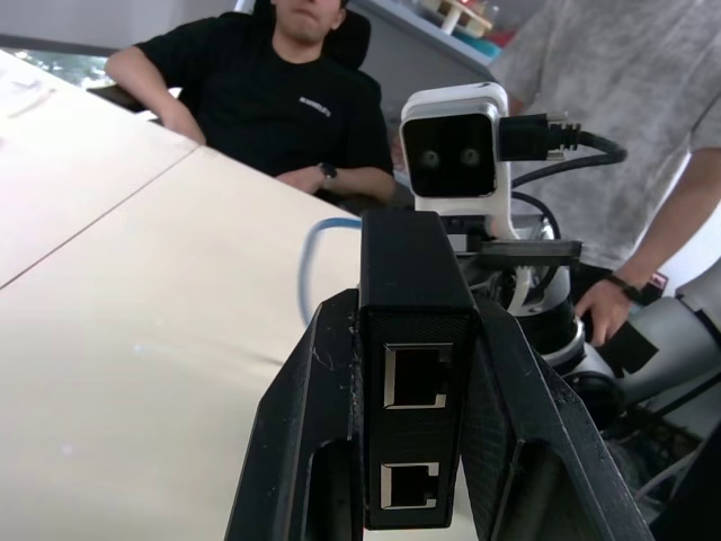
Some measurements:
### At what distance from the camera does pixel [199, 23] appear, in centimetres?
104.7 centimeters

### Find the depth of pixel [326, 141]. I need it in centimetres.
109.5 centimeters

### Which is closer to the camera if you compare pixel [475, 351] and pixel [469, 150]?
pixel [475, 351]

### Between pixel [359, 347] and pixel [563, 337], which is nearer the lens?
pixel [359, 347]

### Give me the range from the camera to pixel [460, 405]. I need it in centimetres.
8.0 centimeters

